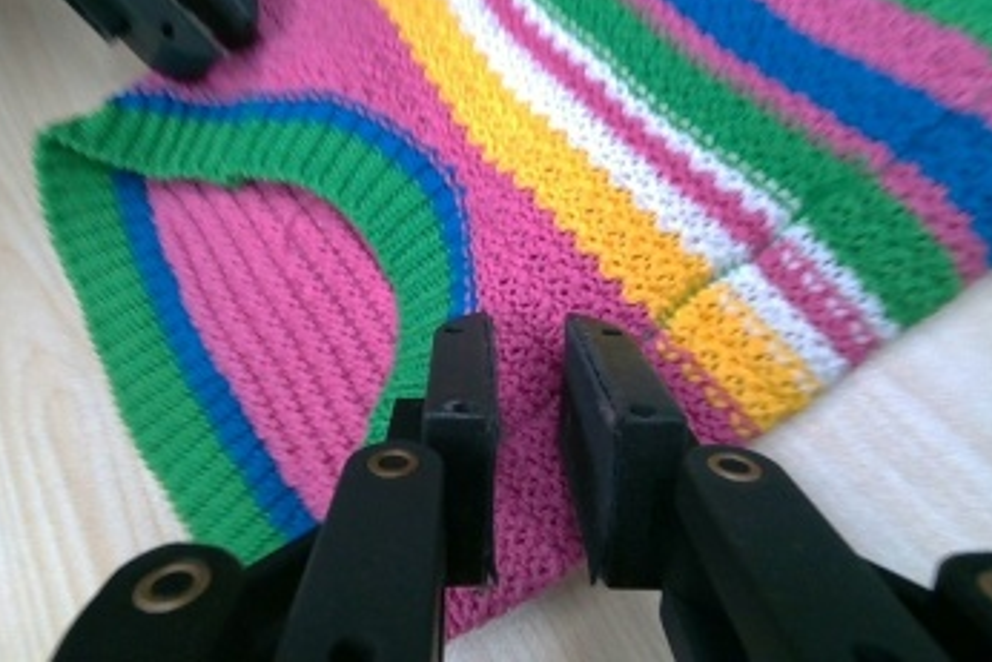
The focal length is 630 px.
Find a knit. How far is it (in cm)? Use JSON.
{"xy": [729, 161], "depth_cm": 10.3}
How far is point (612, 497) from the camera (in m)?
0.072
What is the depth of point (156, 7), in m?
0.147
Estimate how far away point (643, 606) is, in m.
0.111
